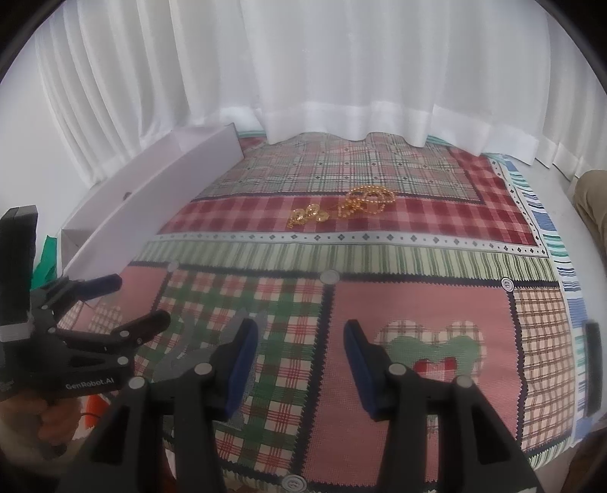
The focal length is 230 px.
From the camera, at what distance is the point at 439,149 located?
418 mm

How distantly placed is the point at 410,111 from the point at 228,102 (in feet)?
1.67

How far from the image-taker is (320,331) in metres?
0.23

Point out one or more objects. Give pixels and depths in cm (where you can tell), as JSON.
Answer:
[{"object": "patchwork cloth", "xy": [379, 258], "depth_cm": 27.6}, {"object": "white open box", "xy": [151, 204], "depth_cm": 36.2}, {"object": "beaded gold chain", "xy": [366, 200]}]

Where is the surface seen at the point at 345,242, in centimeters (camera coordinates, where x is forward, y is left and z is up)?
(30.0, -6.0, 2.6)

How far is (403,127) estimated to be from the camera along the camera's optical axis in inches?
17.20

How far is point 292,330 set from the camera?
240 mm

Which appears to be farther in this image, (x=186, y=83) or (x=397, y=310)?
(x=186, y=83)

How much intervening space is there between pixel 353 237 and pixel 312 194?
119mm

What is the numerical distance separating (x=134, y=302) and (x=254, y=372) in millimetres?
237

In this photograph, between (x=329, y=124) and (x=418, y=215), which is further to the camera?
(x=329, y=124)

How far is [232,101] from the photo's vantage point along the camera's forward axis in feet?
1.81

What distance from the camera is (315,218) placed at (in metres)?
0.34

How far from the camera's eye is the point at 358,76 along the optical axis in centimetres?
36.0

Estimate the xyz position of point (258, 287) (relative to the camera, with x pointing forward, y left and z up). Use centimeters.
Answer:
(28.2, 5.1, -3.1)

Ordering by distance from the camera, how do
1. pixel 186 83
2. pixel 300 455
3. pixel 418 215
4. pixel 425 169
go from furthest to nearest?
pixel 186 83 > pixel 425 169 > pixel 418 215 > pixel 300 455

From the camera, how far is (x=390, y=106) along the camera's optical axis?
0.42 meters

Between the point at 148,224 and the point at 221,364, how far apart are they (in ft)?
1.32
